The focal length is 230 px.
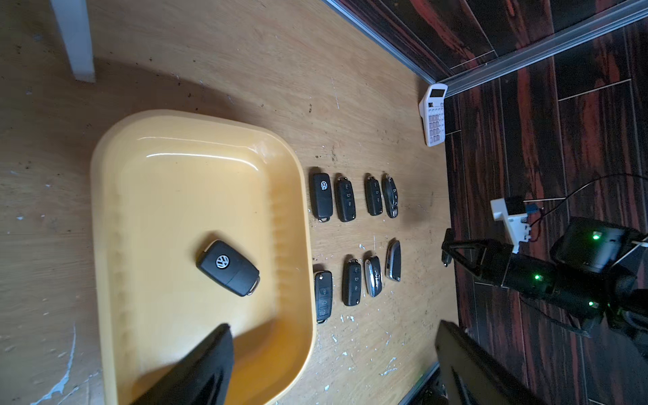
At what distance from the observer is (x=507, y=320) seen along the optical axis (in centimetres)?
65.4

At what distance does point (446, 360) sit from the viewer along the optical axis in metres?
0.083

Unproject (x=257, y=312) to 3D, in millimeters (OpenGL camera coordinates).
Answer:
(-89, -121, -272)

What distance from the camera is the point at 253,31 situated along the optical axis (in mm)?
300

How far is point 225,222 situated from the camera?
0.830 feet

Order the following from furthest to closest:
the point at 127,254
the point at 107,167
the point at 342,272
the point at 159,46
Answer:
the point at 342,272 > the point at 159,46 > the point at 127,254 > the point at 107,167

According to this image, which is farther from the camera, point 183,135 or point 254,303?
point 254,303

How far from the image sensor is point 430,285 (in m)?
0.609

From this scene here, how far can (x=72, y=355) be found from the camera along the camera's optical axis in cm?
17.6

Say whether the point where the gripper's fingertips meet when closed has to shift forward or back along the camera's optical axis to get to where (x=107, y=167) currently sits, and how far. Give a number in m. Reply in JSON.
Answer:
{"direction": "forward", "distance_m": 0.062}

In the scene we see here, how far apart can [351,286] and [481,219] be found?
0.539 metres

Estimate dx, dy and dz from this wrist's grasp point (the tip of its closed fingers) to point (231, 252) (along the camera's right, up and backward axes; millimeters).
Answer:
(-107, 3, -145)

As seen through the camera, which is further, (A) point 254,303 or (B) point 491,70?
(B) point 491,70

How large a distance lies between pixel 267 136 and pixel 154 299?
17.8 cm

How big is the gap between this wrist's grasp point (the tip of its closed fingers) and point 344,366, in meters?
0.343

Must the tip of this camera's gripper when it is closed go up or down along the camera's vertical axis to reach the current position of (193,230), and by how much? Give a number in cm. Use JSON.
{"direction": "up", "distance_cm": 2.6}

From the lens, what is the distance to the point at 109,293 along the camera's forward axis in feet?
0.486

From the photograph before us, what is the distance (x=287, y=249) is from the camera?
272 millimetres

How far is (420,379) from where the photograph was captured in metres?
0.534

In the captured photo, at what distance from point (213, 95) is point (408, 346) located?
575mm

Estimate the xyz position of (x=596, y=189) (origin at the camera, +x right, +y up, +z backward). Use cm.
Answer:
(61.5, 3.4, -52.6)

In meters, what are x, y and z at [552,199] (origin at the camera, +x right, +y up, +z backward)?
(0.565, 0.013, -0.582)

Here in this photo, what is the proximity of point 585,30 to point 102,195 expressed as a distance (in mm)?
894

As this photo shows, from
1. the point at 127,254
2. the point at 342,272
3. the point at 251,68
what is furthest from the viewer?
the point at 342,272

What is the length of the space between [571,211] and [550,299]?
15.31 inches

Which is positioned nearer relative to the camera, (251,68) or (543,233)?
(251,68)

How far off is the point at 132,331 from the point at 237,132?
0.188 meters
